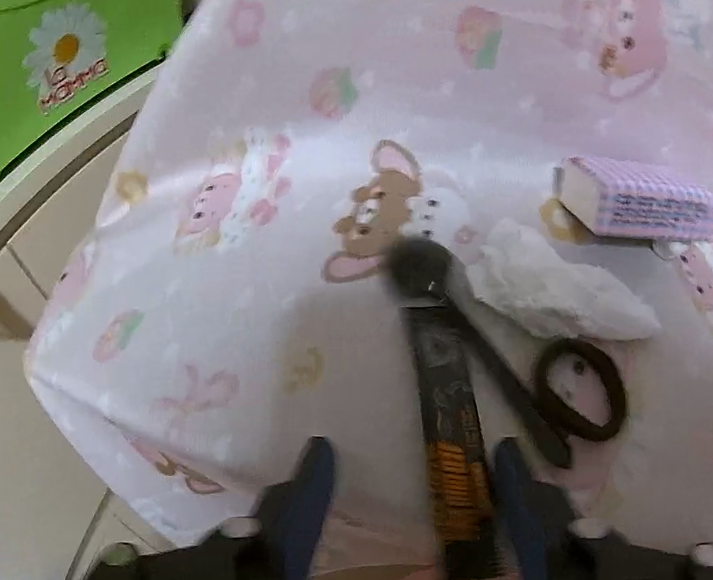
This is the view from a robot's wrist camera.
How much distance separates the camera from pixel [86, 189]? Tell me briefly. Approximately 383 mm.
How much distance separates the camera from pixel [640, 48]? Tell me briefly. Approximately 148 mm.
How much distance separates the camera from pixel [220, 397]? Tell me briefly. Approximately 146 mm.
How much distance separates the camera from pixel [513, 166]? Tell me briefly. Approximately 211 mm.
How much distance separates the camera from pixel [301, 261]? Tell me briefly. Approximately 189 mm.
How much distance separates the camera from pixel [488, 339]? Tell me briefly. Approximately 145 mm.
